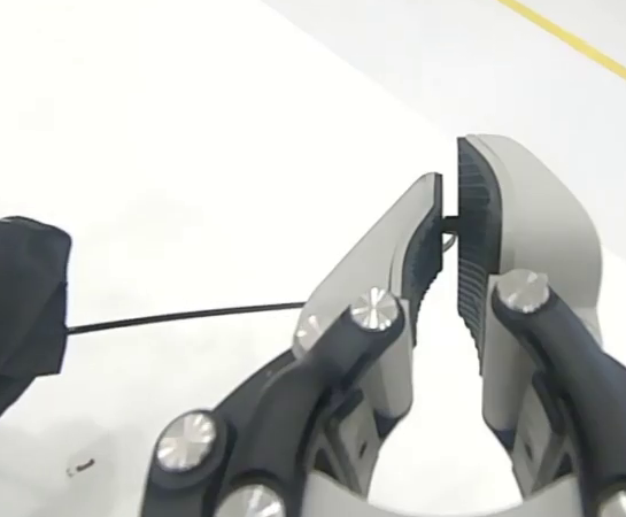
deeper object, pixel <573, 188> vs pixel <179, 74> ... pixel <573, 188>
pixel <600, 172> depth (from camera) (centimeters) ... 147
closer to camera (pixel <592, 122> vs pixel <361, 166>) ... pixel <361, 166>
farthest of pixel <347, 53> and pixel <418, 168> ... pixel <347, 53>
real distance pixel <592, 122> to pixel <361, 166> (centimeters) ... 152
